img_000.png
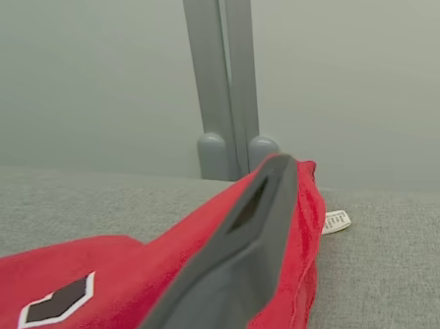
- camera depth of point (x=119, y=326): 22.2 cm
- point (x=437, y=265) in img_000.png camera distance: 27.4 cm
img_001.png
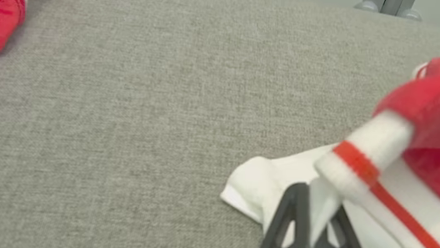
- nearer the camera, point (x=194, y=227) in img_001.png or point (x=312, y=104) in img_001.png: point (x=194, y=227) in img_001.png
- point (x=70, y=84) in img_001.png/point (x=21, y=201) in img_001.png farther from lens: point (x=70, y=84) in img_001.png
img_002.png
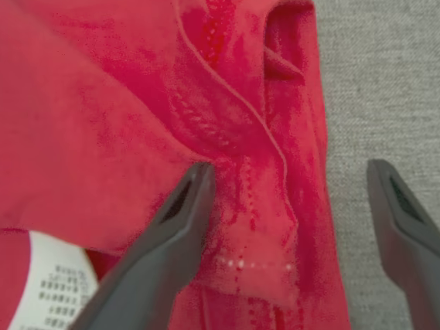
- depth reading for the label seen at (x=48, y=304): 10.9 cm
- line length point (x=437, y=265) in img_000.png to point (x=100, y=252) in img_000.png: 18.7 cm
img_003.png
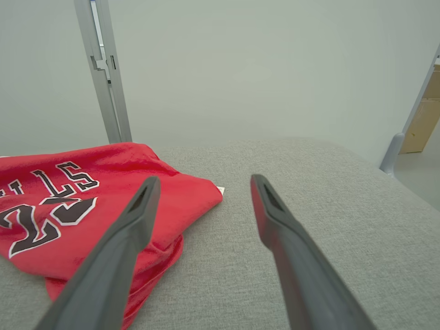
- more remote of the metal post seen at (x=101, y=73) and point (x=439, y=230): the metal post seen at (x=101, y=73)
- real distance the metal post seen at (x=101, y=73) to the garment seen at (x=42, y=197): 48.4 cm
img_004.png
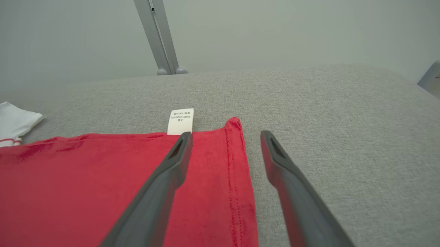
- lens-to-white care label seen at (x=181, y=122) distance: 18.6 cm
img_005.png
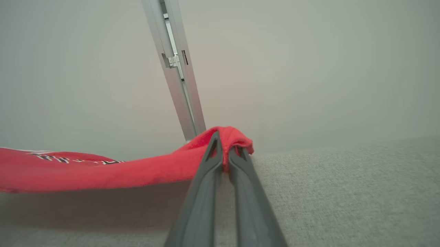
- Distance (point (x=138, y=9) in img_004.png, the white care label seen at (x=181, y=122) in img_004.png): 46.7 cm
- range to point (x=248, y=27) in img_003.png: 60.3 cm
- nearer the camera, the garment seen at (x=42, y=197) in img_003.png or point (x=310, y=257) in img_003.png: point (x=310, y=257) in img_003.png
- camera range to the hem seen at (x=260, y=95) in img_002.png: 10.2 cm
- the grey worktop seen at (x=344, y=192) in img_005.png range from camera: 16.3 cm
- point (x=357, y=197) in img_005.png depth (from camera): 15.6 cm
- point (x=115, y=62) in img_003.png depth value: 59.0 cm
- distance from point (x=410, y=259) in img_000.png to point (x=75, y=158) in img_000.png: 58.2 cm
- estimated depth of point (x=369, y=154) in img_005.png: 21.0 cm
